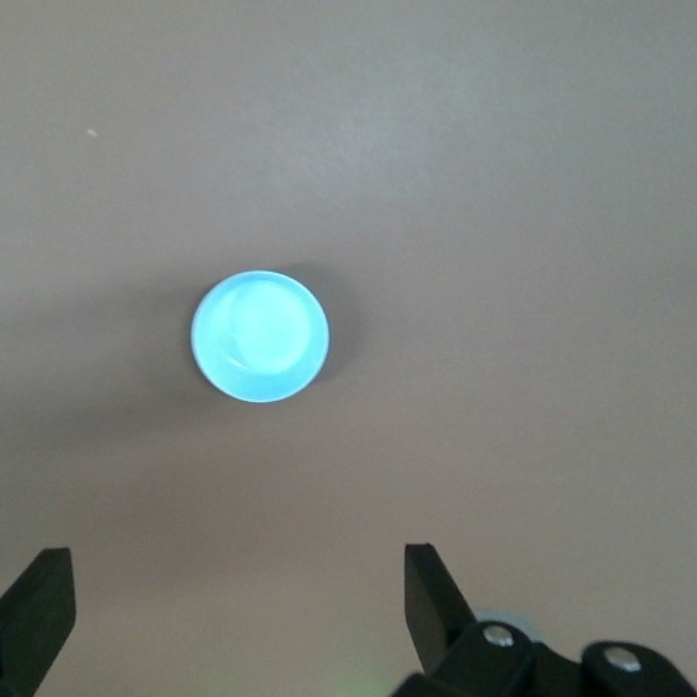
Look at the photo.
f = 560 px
What forward distance along the gripper's pointing direction separates the fingertips from the blue bowl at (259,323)? Use millimetres. Answer: 370 mm.
